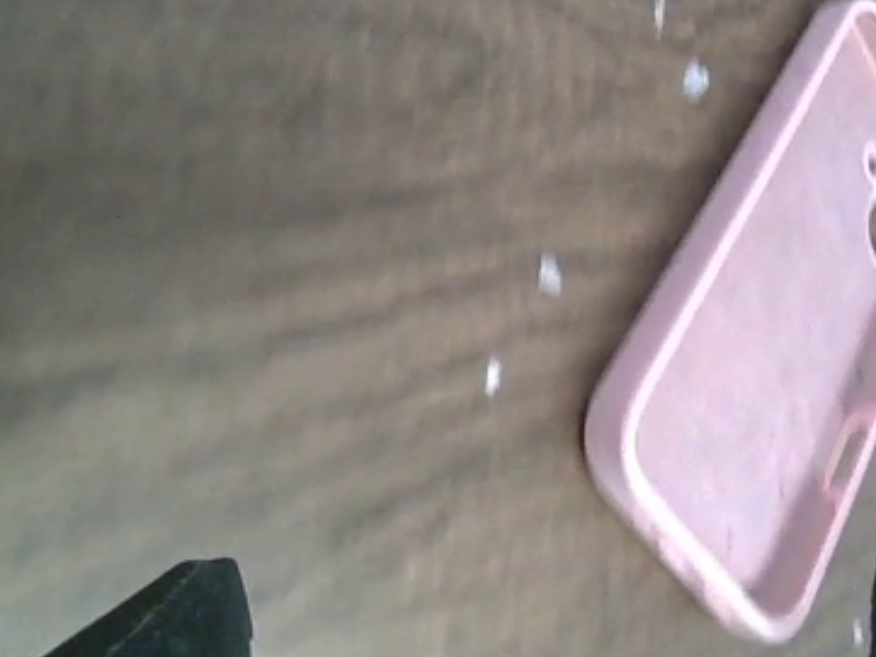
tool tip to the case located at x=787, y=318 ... 145 millimeters.
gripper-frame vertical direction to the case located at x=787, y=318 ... Down.
